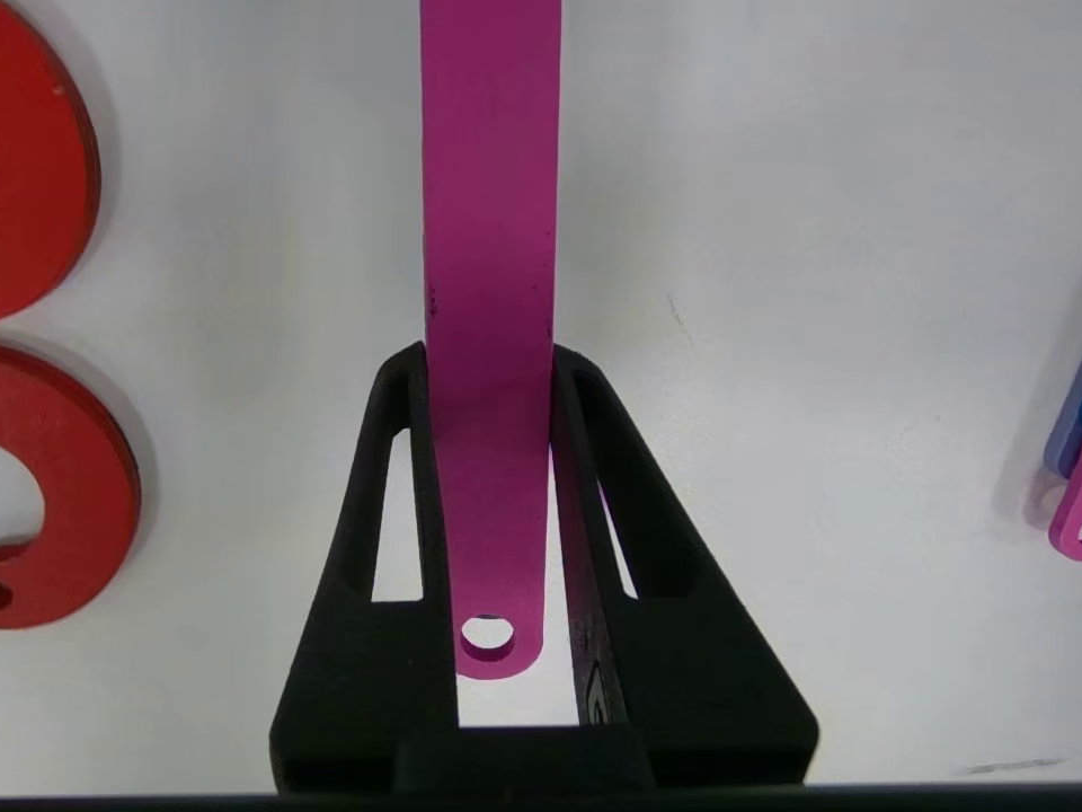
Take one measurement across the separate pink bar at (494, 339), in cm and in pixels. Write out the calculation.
Physical size ≈ 2.0 cm
Edges: (426, 339), (552, 339)
Size in the image = 552 - 426 = 126 px
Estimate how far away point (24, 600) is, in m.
0.18
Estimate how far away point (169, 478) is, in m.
0.18
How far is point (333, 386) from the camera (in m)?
0.17
